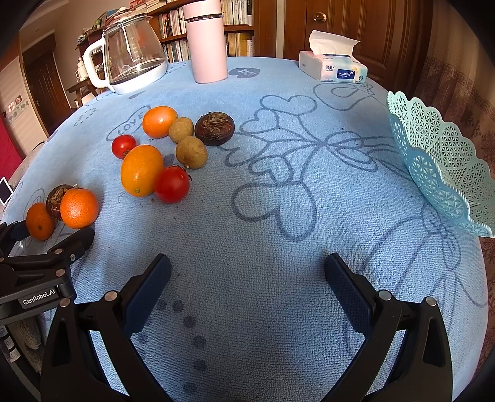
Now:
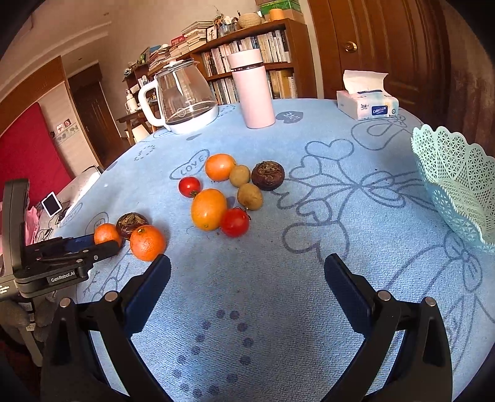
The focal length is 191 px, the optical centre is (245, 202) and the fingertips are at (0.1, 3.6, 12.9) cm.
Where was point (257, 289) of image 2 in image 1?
[202, 270]
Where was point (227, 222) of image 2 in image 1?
[162, 184]
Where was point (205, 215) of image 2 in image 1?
[136, 177]
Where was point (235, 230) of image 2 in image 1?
[172, 194]
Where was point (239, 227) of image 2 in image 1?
[177, 189]
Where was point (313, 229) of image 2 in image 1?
[270, 191]
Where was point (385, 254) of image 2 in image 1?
[360, 223]
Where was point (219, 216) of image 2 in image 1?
[152, 177]
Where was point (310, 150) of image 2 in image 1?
[266, 104]
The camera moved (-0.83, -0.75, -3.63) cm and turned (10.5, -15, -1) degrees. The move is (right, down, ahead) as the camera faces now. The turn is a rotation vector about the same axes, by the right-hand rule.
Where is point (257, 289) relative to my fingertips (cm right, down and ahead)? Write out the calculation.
In image 1: (202, 270)
Lens distortion: too large to triangulate
Depth ~ 13.9 cm
Right of the camera ~ 0.9 cm
Down from the camera ~ 6.8 cm
From the fingertips = (right, down, depth) - fingertips = (0.9, 6.8, 13.9) - (0.1, 3.6, 12.9) = (0.8, 3.2, 1.0) cm
Between the fingers? no
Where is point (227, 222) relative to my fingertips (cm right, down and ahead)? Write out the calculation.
In image 1: (162, 184)
Lens distortion: too large to triangulate
Depth ~ 17.4 cm
Right of the camera = (x - centre x) * depth / focal length = (227 - 245) * 17.4 / 191 = -1.6 cm
Down from the camera = (y - centre y) * depth / focal length = (222 - 202) * 17.4 / 191 = 1.8 cm
From the fingertips = (right, down, depth) - fingertips = (-1.6, 1.8, 17.4) - (0.1, 3.6, 12.9) = (-1.7, -1.8, 4.5) cm
Between the fingers? no
